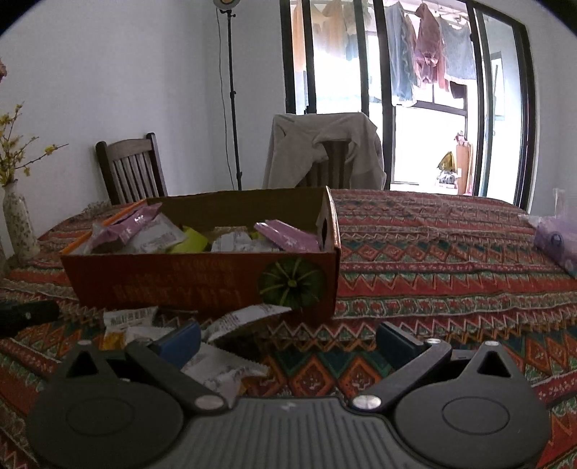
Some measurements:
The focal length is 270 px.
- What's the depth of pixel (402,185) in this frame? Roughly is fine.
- ~130 in
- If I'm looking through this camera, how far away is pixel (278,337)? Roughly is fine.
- ~9 in
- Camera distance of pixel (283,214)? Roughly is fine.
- ~17 in
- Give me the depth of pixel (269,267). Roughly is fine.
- ~9 in
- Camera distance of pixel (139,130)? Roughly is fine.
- ~39 in
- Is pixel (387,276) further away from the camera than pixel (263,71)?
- Nope
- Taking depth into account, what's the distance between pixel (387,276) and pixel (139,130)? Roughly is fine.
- ~49 in
